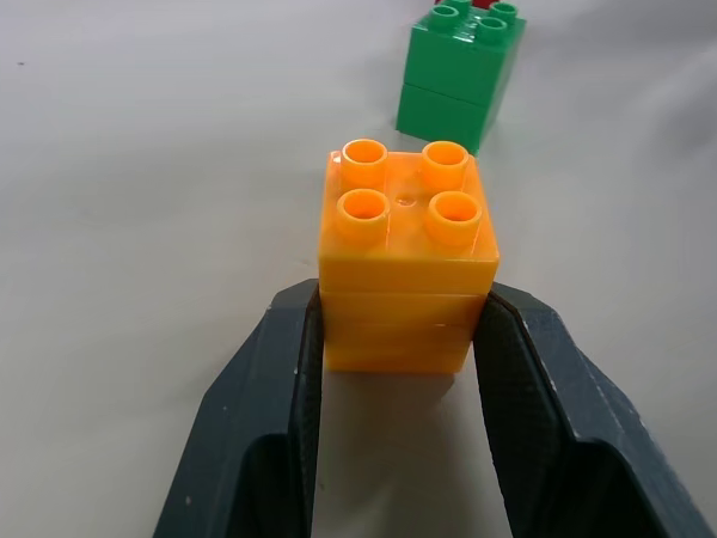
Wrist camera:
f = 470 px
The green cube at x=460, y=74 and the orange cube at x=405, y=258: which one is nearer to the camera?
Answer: The orange cube is nearer.
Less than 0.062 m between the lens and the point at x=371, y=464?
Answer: no
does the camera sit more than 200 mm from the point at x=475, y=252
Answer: no
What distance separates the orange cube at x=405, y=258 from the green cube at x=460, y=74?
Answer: roughly 9.7 cm
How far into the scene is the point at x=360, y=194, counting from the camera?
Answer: That's 8.6 cm.
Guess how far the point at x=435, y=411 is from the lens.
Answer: Around 9.2 cm.
